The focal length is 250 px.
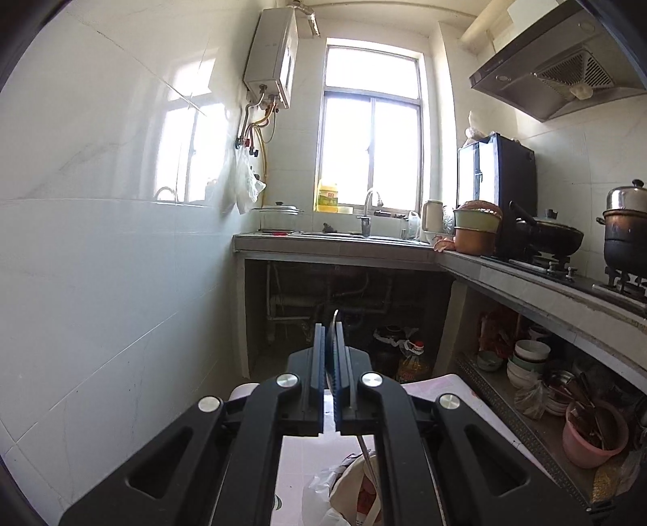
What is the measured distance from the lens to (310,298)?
1600 mm

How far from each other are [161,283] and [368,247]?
0.829 m

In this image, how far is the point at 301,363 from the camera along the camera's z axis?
0.093 m

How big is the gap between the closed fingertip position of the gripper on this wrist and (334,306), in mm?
1350

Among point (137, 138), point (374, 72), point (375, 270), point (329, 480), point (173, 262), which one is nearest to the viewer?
point (329, 480)

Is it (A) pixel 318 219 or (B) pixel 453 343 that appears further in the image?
(A) pixel 318 219

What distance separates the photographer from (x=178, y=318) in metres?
0.621

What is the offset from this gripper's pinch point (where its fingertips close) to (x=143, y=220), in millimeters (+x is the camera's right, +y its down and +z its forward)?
(-399, -150, 306)

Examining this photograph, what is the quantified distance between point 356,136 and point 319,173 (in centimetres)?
41.0

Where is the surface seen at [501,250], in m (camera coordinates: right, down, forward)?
(0.796, -0.099, 0.907)

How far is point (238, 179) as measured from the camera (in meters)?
0.957

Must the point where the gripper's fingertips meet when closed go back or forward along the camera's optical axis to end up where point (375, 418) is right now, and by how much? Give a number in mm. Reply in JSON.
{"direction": "back", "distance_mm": 65}

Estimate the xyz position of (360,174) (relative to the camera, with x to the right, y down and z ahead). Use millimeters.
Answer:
(263, -700, 1670)

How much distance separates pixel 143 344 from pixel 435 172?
72.42 inches

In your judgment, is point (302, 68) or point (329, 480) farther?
point (302, 68)

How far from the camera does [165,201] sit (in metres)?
0.518

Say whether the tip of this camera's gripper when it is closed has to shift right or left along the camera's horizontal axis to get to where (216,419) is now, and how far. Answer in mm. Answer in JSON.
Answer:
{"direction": "left", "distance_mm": 31}

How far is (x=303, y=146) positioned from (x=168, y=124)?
46.71 inches

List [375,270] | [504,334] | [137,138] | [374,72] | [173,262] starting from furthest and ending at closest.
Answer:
1. [374,72]
2. [375,270]
3. [504,334]
4. [173,262]
5. [137,138]

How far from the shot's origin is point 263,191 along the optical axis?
1.496 metres

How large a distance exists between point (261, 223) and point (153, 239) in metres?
0.907

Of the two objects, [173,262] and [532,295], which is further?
[173,262]

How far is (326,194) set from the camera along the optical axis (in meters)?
1.600

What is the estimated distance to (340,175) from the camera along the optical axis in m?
1.657

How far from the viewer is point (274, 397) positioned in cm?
6.9

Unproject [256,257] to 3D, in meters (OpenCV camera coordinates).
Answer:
(-0.309, -0.070, 1.115)

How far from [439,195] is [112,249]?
177.9 centimetres
